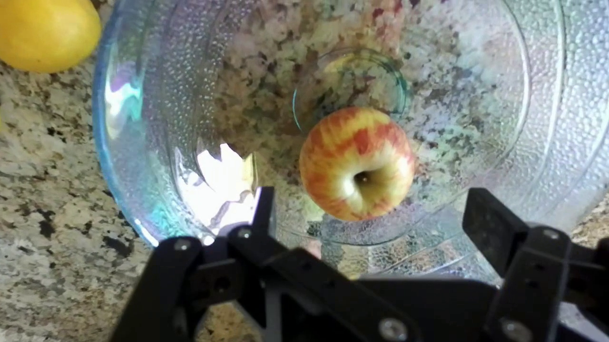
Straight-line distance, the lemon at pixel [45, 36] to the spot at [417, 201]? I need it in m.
About 0.310 m, straight-line.
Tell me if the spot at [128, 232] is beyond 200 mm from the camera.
yes
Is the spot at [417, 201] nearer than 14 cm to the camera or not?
no
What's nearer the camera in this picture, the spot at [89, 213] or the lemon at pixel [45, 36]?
That would be the lemon at pixel [45, 36].
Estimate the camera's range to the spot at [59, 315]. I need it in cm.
Close to 41.6 cm.
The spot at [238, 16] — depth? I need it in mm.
It's about 239 mm away.
